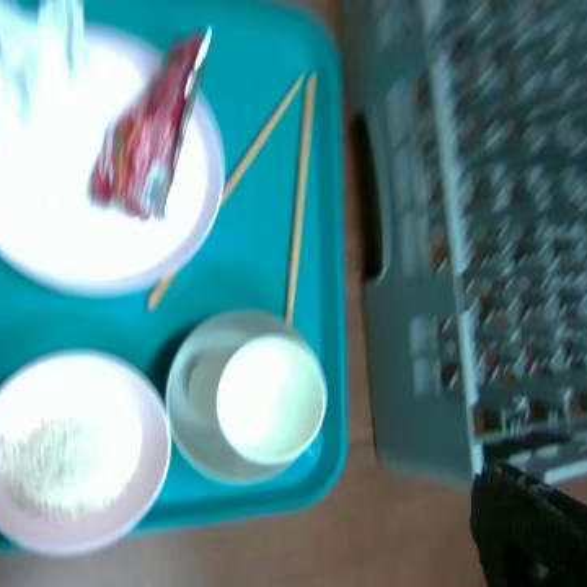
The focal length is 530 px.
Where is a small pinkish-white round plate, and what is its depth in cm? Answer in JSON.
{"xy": [74, 380], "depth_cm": 35.6}
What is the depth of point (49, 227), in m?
0.368
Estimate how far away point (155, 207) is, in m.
0.387
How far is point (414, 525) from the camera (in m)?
0.477
